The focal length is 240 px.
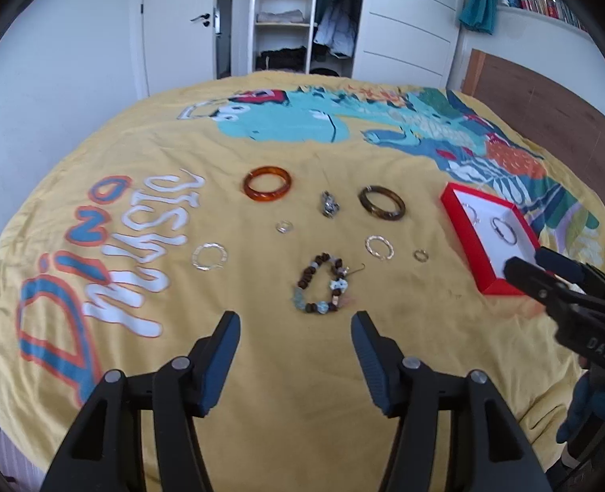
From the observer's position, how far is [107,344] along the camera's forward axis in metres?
0.162

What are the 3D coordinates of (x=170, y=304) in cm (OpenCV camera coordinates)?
(-12.8, 5.6, 20.7)

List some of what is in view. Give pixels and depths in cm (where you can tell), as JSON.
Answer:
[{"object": "yellow bed cover", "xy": [299, 381], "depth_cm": 17.8}, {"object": "beaded bracelet", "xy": [319, 284]}]

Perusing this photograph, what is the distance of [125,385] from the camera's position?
0.056 meters

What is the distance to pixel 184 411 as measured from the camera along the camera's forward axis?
0.165 feet

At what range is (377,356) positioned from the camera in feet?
0.257

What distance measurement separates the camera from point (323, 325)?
219mm

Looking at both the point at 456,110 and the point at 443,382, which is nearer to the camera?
the point at 443,382

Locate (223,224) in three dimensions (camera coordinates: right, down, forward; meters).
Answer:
(-0.099, -0.027, 0.294)

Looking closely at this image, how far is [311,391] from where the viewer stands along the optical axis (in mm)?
173

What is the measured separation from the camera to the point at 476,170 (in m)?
0.484

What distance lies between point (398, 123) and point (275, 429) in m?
0.765

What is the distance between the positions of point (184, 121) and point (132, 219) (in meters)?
0.388

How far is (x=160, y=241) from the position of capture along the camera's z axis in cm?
25.9

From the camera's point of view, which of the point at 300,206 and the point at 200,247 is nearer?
the point at 200,247

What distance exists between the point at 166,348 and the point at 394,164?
1.553 ft

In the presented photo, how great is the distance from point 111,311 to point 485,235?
546 millimetres

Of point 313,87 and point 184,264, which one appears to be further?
point 313,87
